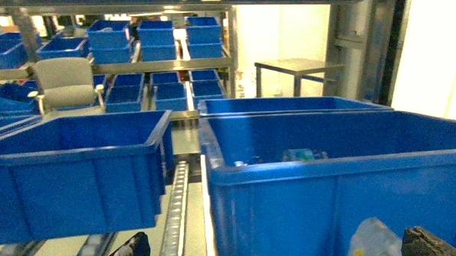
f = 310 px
distance from fingertips to the large blue bin at (404, 169)	31.1 cm
